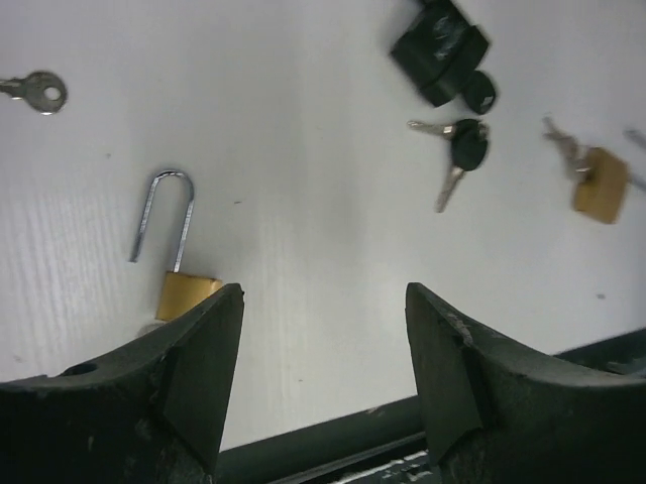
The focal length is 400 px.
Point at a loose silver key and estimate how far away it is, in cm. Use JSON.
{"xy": [35, 91], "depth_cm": 18.3}
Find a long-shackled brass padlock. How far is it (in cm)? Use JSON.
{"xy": [185, 294], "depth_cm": 20.6}
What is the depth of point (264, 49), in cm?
22.4
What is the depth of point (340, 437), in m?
0.27
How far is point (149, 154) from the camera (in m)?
0.20
